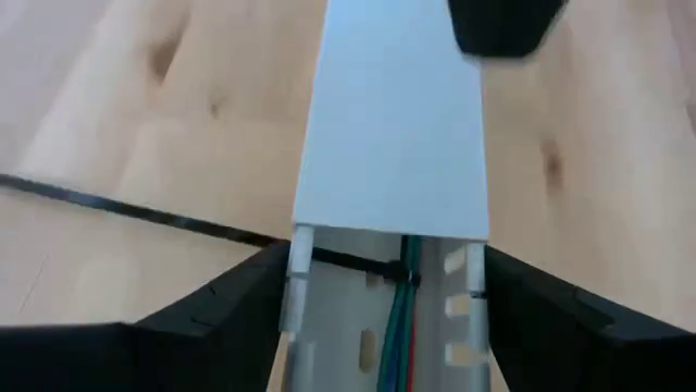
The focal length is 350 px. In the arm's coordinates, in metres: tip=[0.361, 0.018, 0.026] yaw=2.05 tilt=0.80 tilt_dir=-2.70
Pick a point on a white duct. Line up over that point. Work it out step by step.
White duct: pixel (395, 142)
Where the gripper would land: (383, 260)
Error right in the image ≈ 0.001 m
Error up in the image ≈ 0.028 m
Image right, in the arm's axes = (cos(yaw), sin(yaw)) = (cos(2.05), sin(2.05)) = (-0.461, 0.887)
Image up, in the arm's axes = (-sin(yaw), cos(yaw)) = (-0.887, -0.461)
Move = error right × image right + error up × image up = 0.001 × (-0.461, 0.887) + 0.028 × (-0.887, -0.461) = (-0.025, -0.012) m
Target = tip + move = (0.361, 0.018) + (-0.025, -0.012) = (0.336, 0.006) m
Distance to move = √((-0.025)² + (-0.012)²) = 0.028 m
Lined up before moving (within 0.02 m)? 0.028 ≥ 0.02, so no
